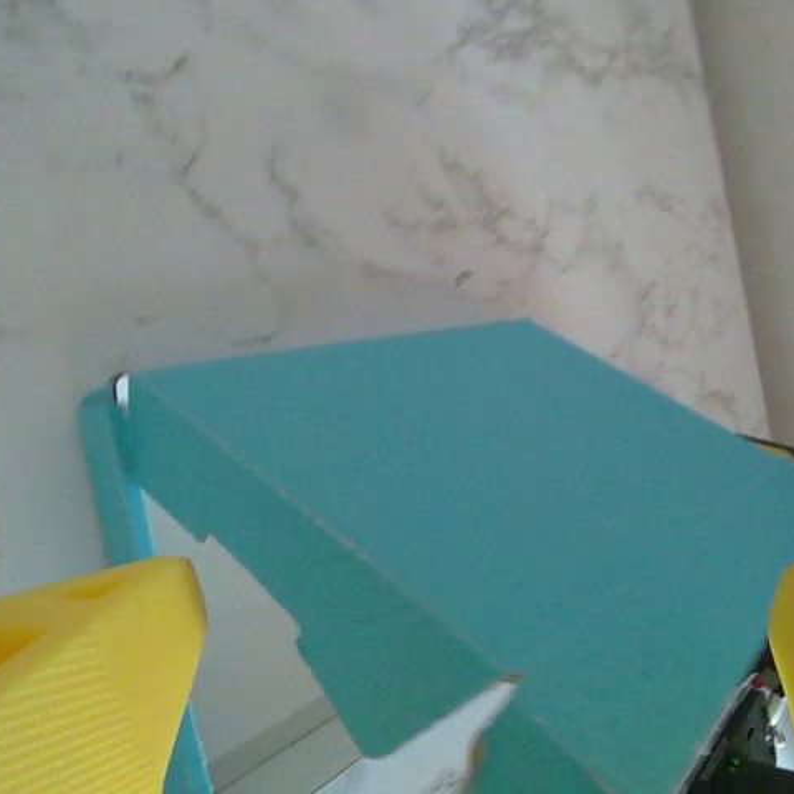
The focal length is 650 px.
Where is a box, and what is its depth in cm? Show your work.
Position in the image: (533, 497)
Edges: (136, 375), (733, 689)
Size in the image = sqrt((733 - 136)^2 + (689 - 375)^2) = 675 px
Actual size: about 16.1 cm
Depth = focal length * actual size / size in the image = 650 * 16.1 / 675 = 15.5 cm
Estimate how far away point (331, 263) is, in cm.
26.2
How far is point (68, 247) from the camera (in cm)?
18.9
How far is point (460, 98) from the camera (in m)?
0.337
